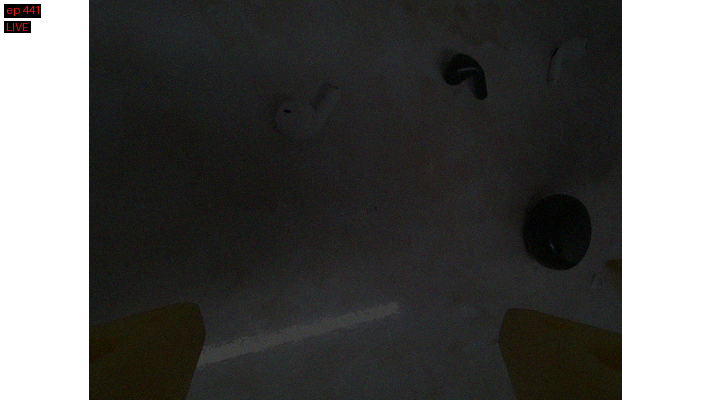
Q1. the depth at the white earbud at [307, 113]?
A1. 132 mm

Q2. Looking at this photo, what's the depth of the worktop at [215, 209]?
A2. 126 mm

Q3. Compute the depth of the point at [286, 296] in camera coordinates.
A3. 141 mm

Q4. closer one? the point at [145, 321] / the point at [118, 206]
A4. The point at [145, 321]

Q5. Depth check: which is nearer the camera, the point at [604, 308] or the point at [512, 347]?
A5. The point at [512, 347]

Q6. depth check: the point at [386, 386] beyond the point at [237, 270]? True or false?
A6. True

